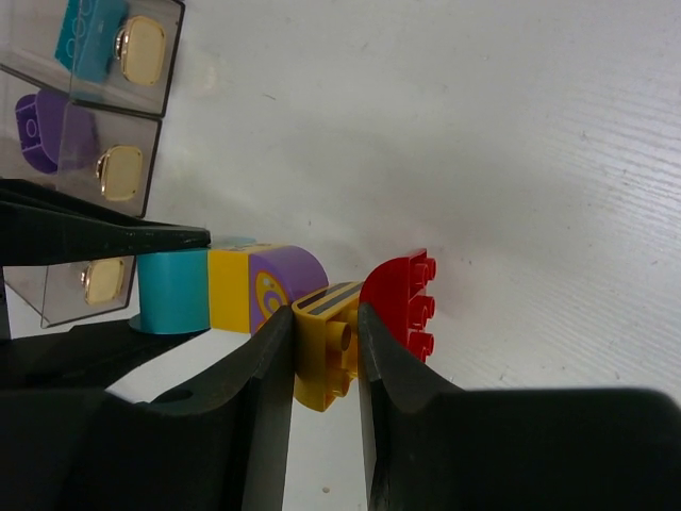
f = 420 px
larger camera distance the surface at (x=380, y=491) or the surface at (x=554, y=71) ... surface at (x=554, y=71)
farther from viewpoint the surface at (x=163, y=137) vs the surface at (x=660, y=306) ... surface at (x=163, y=137)
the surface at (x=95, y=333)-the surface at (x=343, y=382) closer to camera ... surface at (x=343, y=382)
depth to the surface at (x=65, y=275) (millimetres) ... 291
